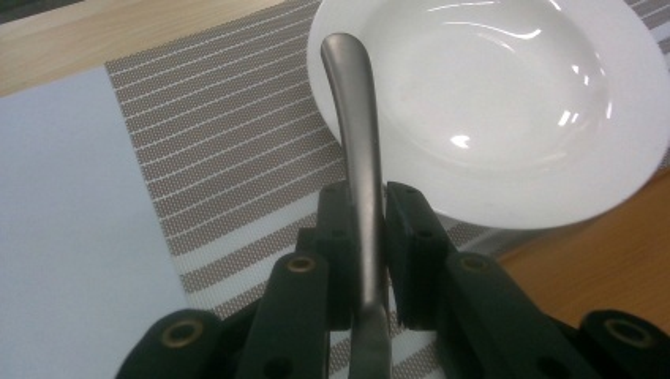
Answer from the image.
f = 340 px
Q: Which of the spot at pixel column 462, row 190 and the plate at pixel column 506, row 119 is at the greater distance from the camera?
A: the plate at pixel column 506, row 119
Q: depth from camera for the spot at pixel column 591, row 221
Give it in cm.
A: 19.4cm
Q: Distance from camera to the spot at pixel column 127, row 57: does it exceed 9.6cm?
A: yes
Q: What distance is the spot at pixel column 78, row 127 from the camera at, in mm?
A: 214mm
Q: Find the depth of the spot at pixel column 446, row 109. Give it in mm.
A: 217mm
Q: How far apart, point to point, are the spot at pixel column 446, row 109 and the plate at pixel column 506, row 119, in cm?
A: 3.8cm
